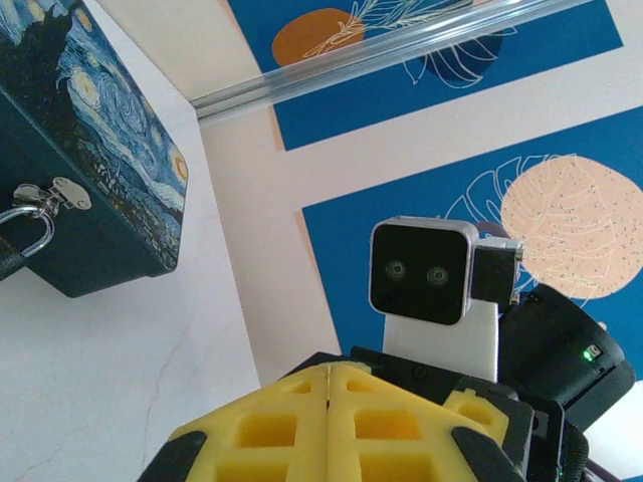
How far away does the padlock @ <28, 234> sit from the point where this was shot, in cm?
About 21.3cm.
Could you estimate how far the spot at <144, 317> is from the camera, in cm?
Close to 35.0cm.
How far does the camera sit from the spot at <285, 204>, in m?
It's 0.703m away.
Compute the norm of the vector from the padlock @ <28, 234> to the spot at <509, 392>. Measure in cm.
Approximately 24.5cm.
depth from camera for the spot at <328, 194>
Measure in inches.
Looks like 27.5in.
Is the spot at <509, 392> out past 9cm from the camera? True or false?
true
